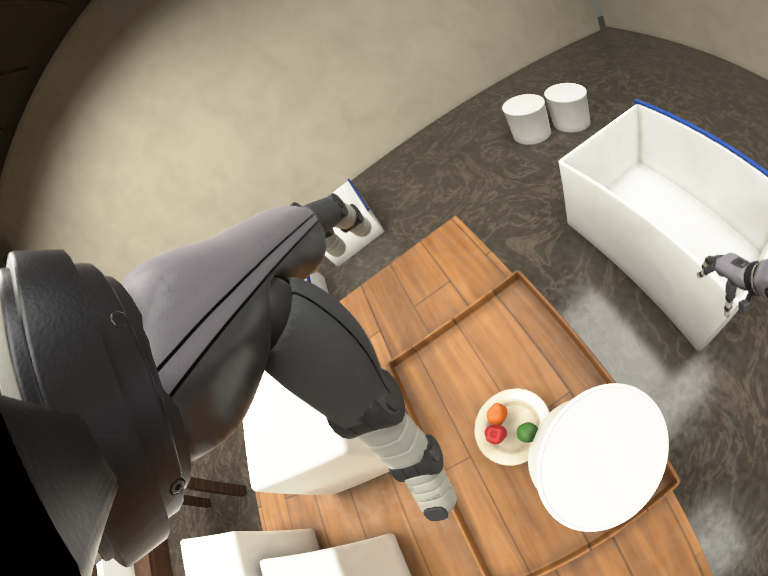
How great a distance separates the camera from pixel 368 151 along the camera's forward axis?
3.101 meters

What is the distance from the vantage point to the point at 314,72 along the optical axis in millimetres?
2349

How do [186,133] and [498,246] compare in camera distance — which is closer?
[498,246]

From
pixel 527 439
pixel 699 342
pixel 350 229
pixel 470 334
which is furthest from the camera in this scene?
pixel 699 342

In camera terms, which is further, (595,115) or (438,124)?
(438,124)

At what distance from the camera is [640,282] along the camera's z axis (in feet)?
3.770

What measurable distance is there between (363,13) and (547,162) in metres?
2.194

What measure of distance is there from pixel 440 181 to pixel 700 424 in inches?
96.76

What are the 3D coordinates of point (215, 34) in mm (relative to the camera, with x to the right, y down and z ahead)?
(-1512, -2274, 1753)

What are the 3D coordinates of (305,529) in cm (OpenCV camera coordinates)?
(-20.1, 61.7, 58.8)

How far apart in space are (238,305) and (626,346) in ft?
5.249

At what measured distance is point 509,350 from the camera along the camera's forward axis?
24.36 inches

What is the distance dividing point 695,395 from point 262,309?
166.0 centimetres

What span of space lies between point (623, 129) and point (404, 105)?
7.425 feet

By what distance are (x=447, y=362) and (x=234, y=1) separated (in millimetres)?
3216

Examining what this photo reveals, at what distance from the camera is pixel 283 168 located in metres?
2.911

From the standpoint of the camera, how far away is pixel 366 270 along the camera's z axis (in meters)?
2.338

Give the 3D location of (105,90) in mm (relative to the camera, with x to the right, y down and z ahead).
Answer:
(-2665, -1890, 1575)

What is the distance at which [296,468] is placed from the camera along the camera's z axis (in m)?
0.447

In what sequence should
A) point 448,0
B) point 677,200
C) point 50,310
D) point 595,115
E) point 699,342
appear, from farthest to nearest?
point 448,0
point 595,115
point 677,200
point 699,342
point 50,310

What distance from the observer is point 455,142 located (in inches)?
103.62

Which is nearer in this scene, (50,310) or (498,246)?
(50,310)

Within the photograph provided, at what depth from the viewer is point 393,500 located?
0.572 m
